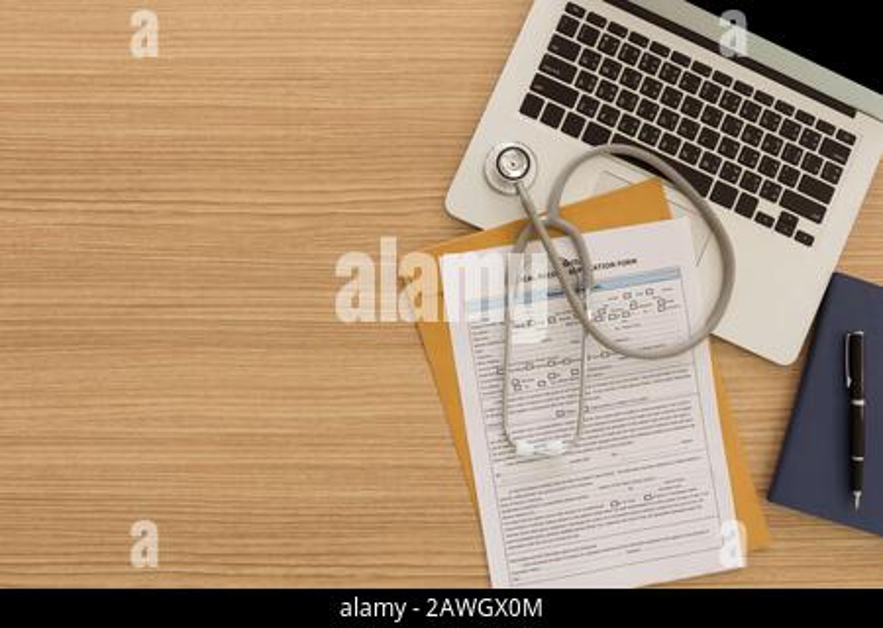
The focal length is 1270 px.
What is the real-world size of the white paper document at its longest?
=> Approximately 0.292 metres
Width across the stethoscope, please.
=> Approximately 0.190 metres
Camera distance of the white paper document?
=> Approximately 1.058 metres
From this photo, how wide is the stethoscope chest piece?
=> Approximately 0.044 metres
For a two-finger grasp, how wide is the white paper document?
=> Approximately 0.205 metres
